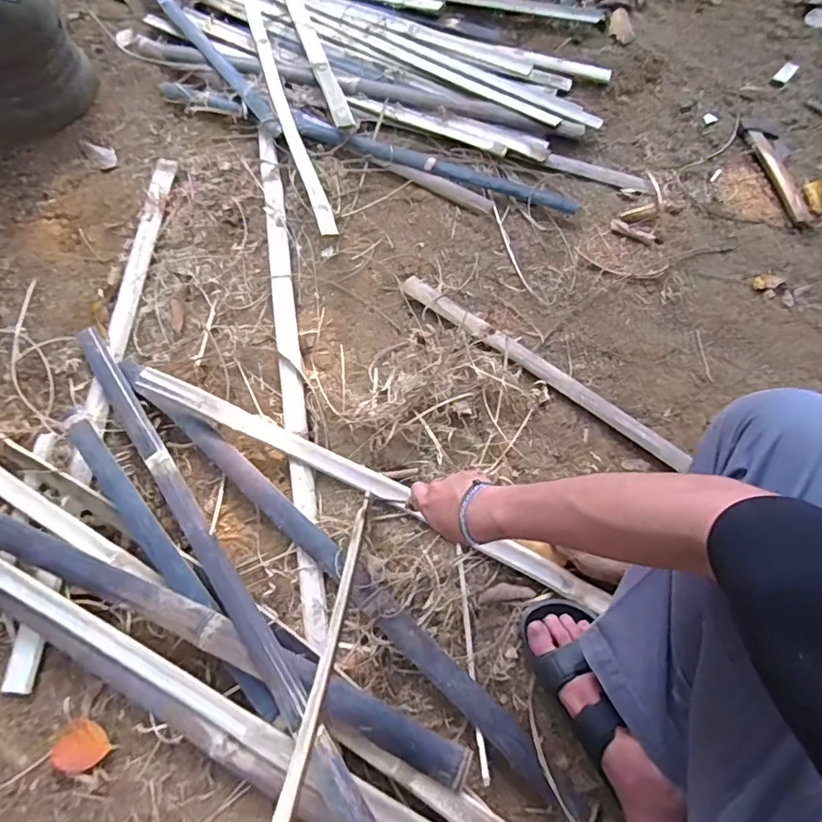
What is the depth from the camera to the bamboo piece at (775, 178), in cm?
103.5
